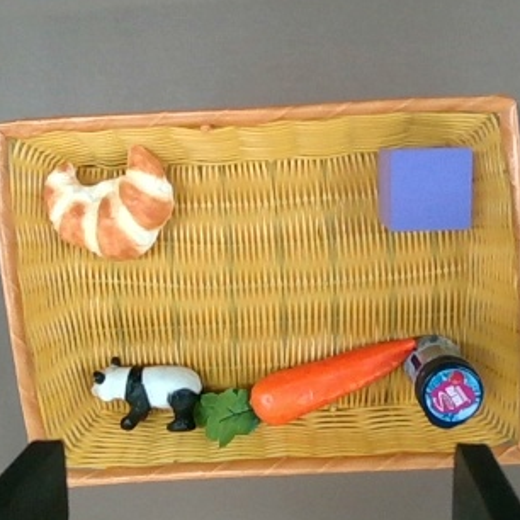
Input: Which way would a fan aimed from the small bottle at (x=449, y=386) at the croissant push the air, right or left as seen by the camera?
Output: Left.
Input: If the camera turned toward the purple block at (x=425, y=184) and badly overshot, from which edge of the view would the purple block at (x=425, y=184) leave, right or left?
Output: Left.
Input: If a level laser beam moves upward across the image from its bottom, which of the carrot or the croissant does it cross first?
Output: The carrot.
Input: Measuring sideways from the small bottle at (x=449, y=386), which edge of the frame, right or left, could a ruler reach only in the longest distance?
Output: Left.
Input: Pushing the carrot away from the purple block at (x=425, y=184): right or left, camera view?
Output: Left.
